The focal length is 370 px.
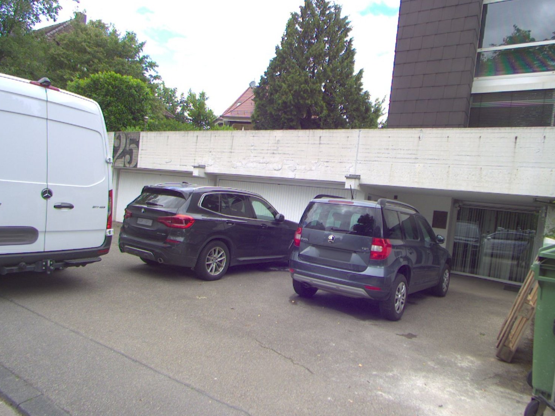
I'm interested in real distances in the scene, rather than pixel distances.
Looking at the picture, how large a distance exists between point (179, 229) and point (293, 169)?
4.89m

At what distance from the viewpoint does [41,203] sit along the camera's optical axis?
485 cm

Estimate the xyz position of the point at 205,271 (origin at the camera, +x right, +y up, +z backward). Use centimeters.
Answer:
(-122, -105, -641)

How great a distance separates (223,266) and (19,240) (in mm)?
3118

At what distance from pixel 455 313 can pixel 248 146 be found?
7395mm

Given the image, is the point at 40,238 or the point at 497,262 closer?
the point at 40,238

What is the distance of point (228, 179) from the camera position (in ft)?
41.0

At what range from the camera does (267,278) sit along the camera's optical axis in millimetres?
7391

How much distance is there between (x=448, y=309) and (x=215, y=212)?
4.40m

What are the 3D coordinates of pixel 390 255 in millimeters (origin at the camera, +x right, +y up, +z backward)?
(1521, -619, -4928)

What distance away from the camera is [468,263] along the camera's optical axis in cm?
1035

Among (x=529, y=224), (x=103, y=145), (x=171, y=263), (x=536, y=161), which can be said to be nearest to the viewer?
(x=103, y=145)

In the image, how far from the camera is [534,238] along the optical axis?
9430 mm

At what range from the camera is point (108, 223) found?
5.69 meters

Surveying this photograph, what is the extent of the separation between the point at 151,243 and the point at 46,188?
71.3 inches

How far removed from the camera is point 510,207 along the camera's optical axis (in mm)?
9662

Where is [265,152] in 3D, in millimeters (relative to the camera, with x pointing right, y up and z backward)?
(-332, 1529, -10953)

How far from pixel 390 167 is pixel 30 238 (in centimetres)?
712

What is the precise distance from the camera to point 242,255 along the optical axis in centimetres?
734

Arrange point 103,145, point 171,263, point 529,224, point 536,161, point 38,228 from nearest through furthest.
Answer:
point 38,228, point 103,145, point 171,263, point 536,161, point 529,224

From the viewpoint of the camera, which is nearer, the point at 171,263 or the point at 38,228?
the point at 38,228

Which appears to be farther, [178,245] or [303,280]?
[178,245]

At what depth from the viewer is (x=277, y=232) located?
814 centimetres
